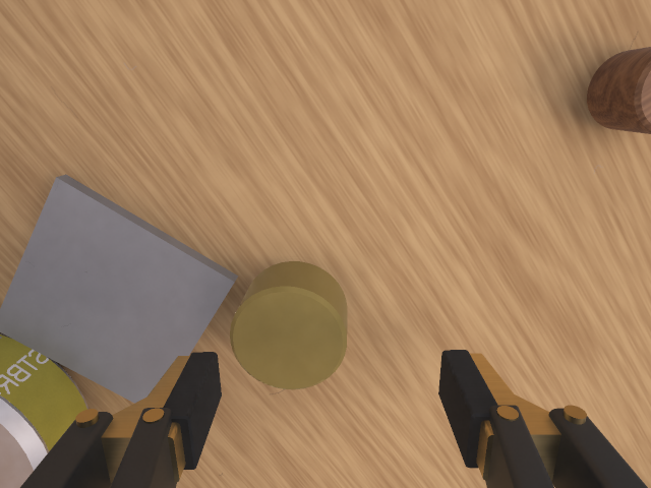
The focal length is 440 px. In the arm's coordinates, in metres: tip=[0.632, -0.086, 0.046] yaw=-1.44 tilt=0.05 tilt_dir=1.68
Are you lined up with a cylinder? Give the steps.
Cylinder: at (291, 326)
Going straight down, the gripper lands at: (332, 336)
Offset right in the picture: about -0.014 m
Offset up in the picture: about 0.003 m
Picture right, in the arm's axes = (cos(yaw), sin(yaw)) = (cos(-1.44), sin(-1.44)) = (0.130, -0.991)
Picture up, in the arm's axes = (-sin(yaw), cos(yaw)) = (0.991, 0.130)
Move = offset right * picture right + offset up * picture up = -0.014 * (0.130, -0.991) + 0.003 * (0.991, 0.130) = (0.001, 0.014) m
New position = tip + move = (0.632, -0.086) + (0.001, 0.014) = (0.633, -0.072) m
Distance to move = sqrt(0.001^2 + 0.014^2) = 0.014 m
Lined up (within 0.02 m)? 0.014 < 0.02, so yes
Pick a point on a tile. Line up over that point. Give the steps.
Tile: at (109, 292)
Going straight down, the gripper lands at: (332, 336)
Offset right in the picture: about -0.088 m
Offset up in the picture: about 0.006 m
Picture right, in the arm's axes = (cos(yaw), sin(yaw)) = (cos(-1.44), sin(-1.44)) = (0.130, -0.991)
Picture up, in the arm's axes = (-sin(yaw), cos(yaw)) = (0.991, 0.130)
Move = offset right * picture right + offset up * picture up = -0.088 * (0.130, -0.991) + 0.006 * (0.991, 0.130) = (-0.005, 0.088) m
New position = tip + move = (0.632, -0.086) + (-0.005, 0.088) = (0.627, 0.002) m
Distance to move = sqrt((-0.005)^2 + 0.088^2) = 0.088 m
Already lined up (within 0.02 m)? 0.088 >= 0.02, so no
